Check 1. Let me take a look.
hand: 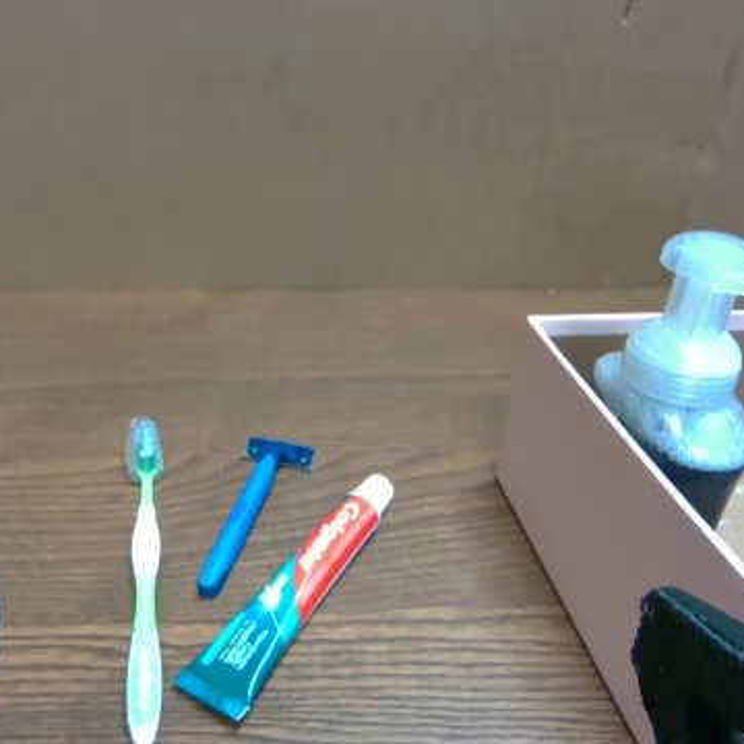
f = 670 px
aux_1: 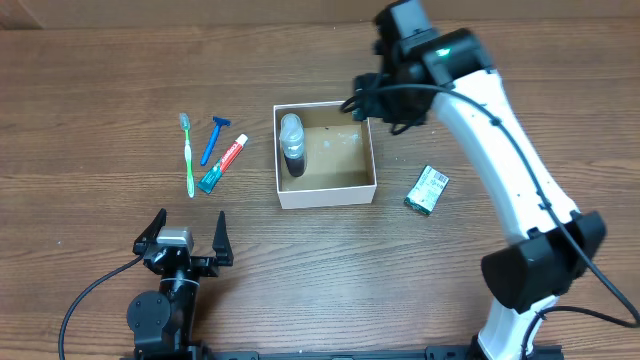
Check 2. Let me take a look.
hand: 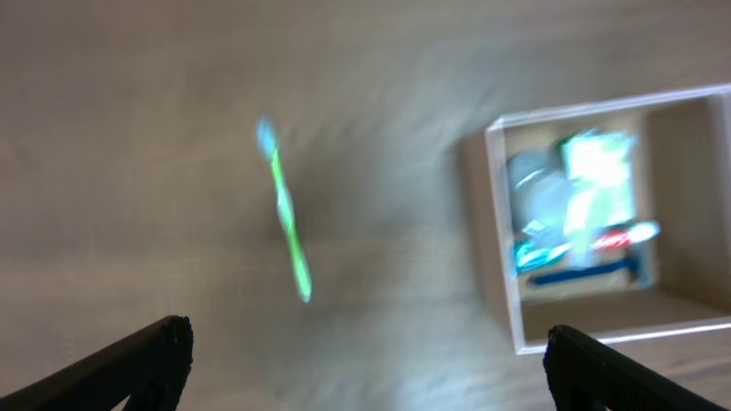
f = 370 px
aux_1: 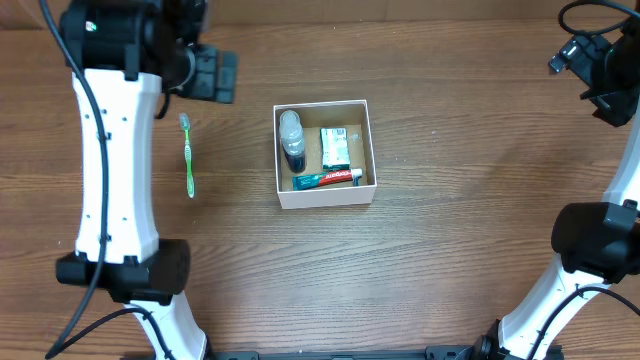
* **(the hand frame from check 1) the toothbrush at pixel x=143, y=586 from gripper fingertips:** 0.23 meters
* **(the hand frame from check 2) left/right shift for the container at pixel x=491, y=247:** right 0.11 meters
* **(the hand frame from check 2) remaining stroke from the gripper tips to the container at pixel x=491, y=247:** 0.21 meters
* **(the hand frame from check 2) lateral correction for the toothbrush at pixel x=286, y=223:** left
